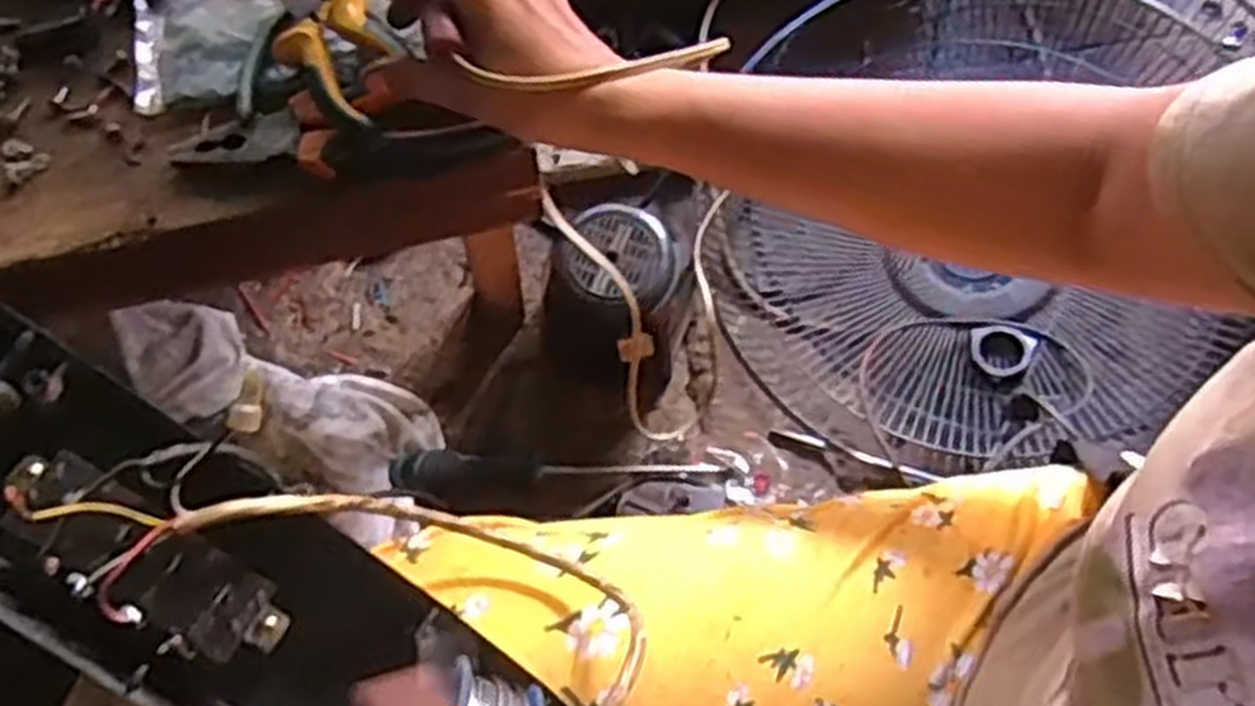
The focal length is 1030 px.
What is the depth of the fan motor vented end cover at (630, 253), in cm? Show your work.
Edges: (552, 262), (686, 263)
Actual size ~ 9.7 cm
Size in pixels = sqrt((686 - 552)**2 + (263 - 262)**2) = 134 px
Distance = focal length * actual size / size in pixels = 1030 * 9.7 / 134 = 74.6 cm
